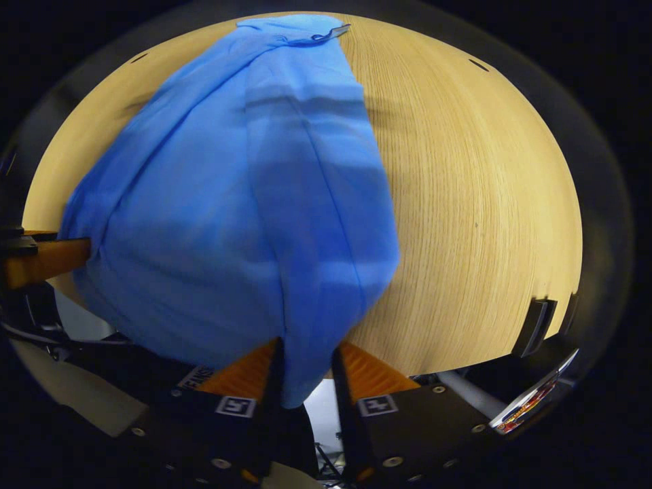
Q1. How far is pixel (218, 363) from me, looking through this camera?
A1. 12.2 cm.

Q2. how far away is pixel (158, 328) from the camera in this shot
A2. 11.8 cm.

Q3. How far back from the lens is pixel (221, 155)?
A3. 12.4 cm.

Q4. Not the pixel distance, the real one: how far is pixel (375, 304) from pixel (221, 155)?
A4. 15.2 cm.

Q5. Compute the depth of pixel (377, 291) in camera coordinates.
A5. 12.9 cm.

